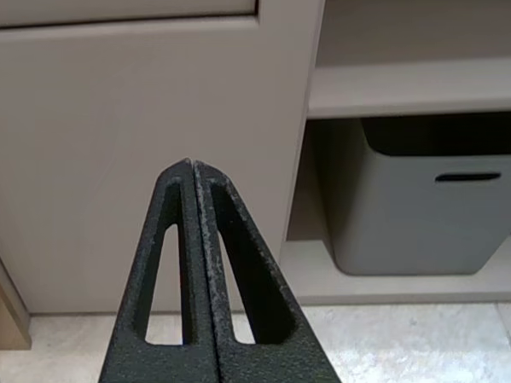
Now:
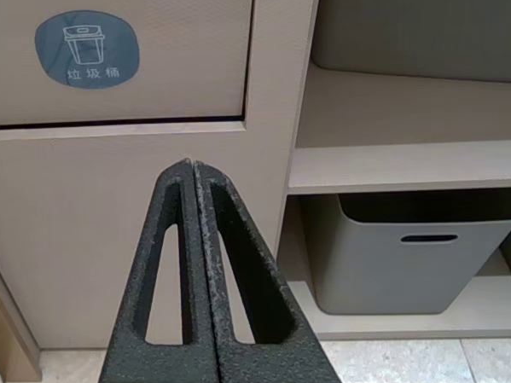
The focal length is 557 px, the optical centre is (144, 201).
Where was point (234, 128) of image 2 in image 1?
[246, 25]
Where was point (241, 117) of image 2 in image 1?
[254, 12]
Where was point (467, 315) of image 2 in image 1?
[504, 275]
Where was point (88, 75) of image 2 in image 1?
out of view
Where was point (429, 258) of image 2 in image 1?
[466, 203]
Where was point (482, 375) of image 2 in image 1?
out of view
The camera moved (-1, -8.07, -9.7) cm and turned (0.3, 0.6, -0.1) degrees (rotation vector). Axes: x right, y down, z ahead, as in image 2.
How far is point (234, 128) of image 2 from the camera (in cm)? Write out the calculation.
In image 1: (246, 25)
Lens distortion: small
With the camera's turn undone = (246, 25) rotated by (-0.3, -0.6, 0.1) degrees = (240, 29)
Parallax in y = 29 - 128 = -99 px
Pixels from centre = 29 - 201 = -172 px
Depth = (focal length · move down - pixels from centre · move ahead) / parallax = (557 · (-8.07) - (-172) · (-9.7)) / (-99) = (-4494.99 - 1668.4) / (-99) = -6163.39 / (-99) = 62.3 cm
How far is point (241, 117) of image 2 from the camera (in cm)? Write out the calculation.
In image 1: (254, 12)
Lens distortion: small
With the camera's turn undone = (254, 12) rotated by (-0.3, -0.6, 0.1) degrees = (248, 16)
Parallax in y = 16 - 117 = -101 px
Pixels from centre = 16 - 201 = -185 px
Depth = (focal length · move down - pixels from centre · move ahead) / parallax = (557 · (-8.07) - (-185) · (-9.7)) / (-101) = (-4494.99 - 1794.5) / (-101) = -6289.49 / (-101) = 62.3 cm
